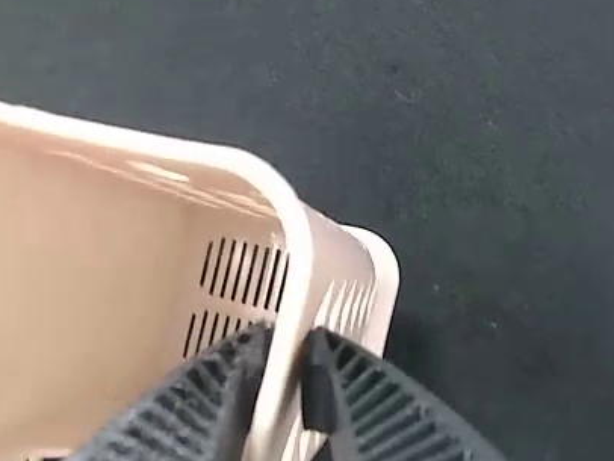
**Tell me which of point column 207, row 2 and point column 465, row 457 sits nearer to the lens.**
point column 465, row 457

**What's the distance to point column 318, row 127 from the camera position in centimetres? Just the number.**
32

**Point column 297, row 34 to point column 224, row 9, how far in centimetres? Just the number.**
4

